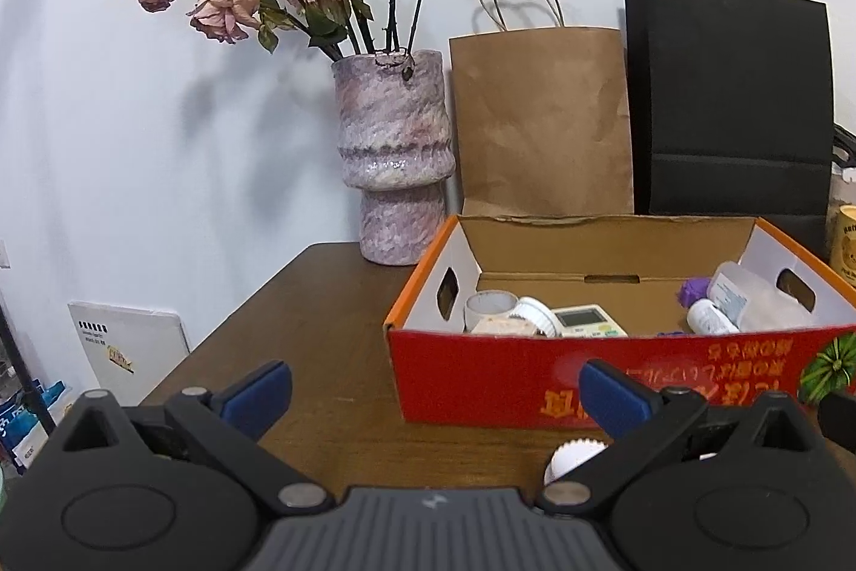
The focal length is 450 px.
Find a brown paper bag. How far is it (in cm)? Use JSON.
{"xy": [541, 98], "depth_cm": 47.7}
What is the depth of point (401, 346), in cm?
24.7
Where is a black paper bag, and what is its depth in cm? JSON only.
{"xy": [729, 68], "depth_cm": 38.0}
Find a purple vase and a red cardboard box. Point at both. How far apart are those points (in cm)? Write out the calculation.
Purple vase: pixel (393, 131), depth ≈ 45.4 cm
Red cardboard box: pixel (622, 264), depth ≈ 43.4 cm
Difference in the image plane ≈ 27.1 cm
Depth difference = 45.4 - 43.4 = 2.0 cm
Straight-line distance = √(difference in the image plane² + depth difference²) = √(27.1² + 2.0²) = 27.2 cm
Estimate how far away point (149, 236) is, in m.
0.724
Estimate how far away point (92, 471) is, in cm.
5.1
